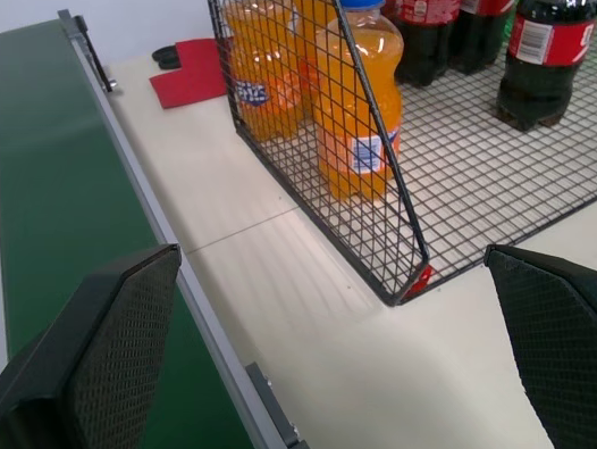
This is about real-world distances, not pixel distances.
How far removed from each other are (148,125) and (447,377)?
0.37m

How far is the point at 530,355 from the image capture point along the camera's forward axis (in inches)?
3.43

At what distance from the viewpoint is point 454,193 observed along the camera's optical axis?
342 mm

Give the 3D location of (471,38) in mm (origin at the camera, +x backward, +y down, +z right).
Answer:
(-434, -182, 169)

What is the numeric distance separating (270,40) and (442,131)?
17.5 cm

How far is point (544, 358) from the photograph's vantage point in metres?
0.08

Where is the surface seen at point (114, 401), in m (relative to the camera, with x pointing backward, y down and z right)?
(-0.068, 0.027, -0.028)

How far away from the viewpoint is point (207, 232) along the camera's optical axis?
34.5cm

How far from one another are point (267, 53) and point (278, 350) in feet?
0.72

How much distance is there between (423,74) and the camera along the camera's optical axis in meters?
0.44

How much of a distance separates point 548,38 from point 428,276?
0.22 metres

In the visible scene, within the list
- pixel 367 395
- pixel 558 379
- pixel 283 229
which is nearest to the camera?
pixel 558 379

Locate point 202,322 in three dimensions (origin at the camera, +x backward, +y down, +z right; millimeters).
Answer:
(-195, 43, -42)

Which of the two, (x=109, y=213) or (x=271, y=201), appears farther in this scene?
(x=271, y=201)

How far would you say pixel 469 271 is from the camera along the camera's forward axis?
29.4 cm

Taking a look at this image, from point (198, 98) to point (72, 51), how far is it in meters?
0.14

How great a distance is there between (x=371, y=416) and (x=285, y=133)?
25.3 centimetres

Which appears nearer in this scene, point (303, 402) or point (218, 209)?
point (303, 402)

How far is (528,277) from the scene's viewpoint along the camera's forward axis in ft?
0.29

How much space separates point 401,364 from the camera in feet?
0.84

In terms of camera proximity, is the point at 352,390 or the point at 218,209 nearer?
the point at 352,390

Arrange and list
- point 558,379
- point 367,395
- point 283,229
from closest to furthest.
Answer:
point 558,379
point 367,395
point 283,229

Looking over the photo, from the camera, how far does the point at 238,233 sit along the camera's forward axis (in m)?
0.34
